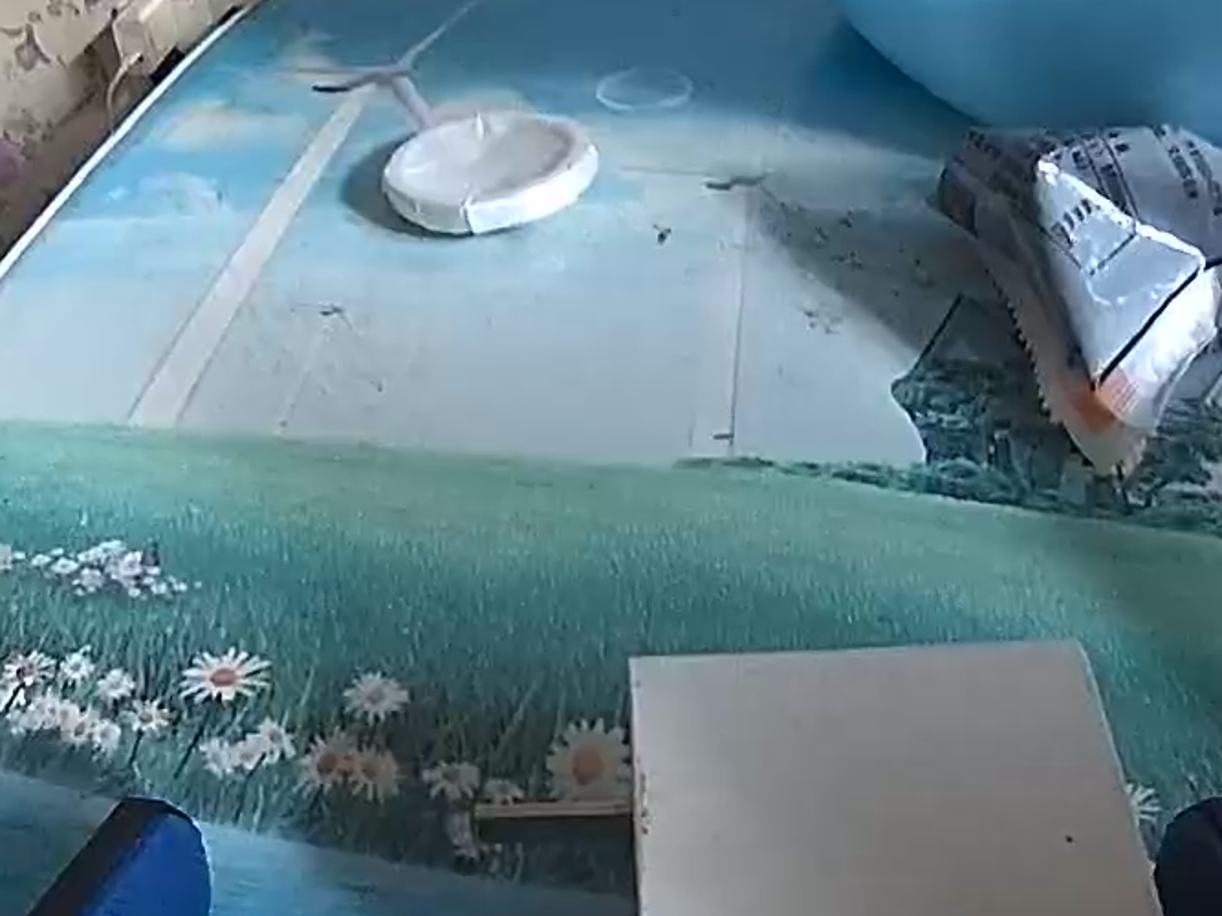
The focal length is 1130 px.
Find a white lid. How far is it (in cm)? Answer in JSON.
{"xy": [491, 169], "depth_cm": 19.3}
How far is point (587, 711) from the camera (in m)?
0.126
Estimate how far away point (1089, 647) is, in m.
0.131
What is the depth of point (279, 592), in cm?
13.7
